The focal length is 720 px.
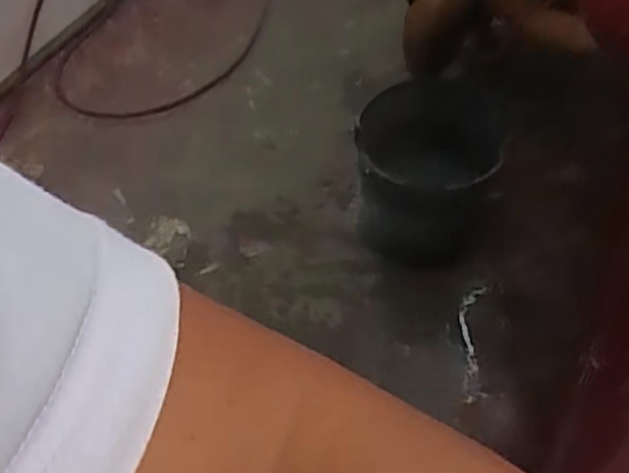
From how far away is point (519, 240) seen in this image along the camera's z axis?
1617mm

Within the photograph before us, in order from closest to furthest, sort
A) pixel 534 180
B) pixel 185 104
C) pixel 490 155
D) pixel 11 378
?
pixel 11 378
pixel 490 155
pixel 534 180
pixel 185 104

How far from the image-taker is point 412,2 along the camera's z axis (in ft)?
5.285

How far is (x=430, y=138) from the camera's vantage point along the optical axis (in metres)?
1.462

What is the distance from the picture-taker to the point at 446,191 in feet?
4.599

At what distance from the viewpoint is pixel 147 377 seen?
154 millimetres

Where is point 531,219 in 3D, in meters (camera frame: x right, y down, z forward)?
(0.485, -0.038, 1.615)

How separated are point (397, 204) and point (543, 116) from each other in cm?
39.8

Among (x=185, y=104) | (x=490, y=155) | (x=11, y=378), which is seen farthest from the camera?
(x=185, y=104)

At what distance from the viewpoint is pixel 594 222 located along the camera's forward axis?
168.9 centimetres

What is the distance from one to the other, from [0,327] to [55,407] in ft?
0.064

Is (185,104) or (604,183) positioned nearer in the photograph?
(604,183)

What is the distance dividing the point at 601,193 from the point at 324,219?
0.647m

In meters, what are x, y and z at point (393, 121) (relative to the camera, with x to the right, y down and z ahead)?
(0.163, -0.238, 1.493)

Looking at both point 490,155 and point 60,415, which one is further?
point 490,155

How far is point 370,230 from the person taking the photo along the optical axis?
1625 millimetres

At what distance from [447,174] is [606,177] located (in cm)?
48.6

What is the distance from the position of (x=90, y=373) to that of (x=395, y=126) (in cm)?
138.3

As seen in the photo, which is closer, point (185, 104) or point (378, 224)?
point (378, 224)

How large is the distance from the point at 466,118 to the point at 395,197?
0.229 metres

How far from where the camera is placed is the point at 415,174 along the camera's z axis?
139.6 cm

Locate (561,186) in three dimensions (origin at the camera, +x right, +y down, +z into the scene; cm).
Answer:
(56.9, -11.6, 166.4)

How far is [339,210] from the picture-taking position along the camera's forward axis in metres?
1.634
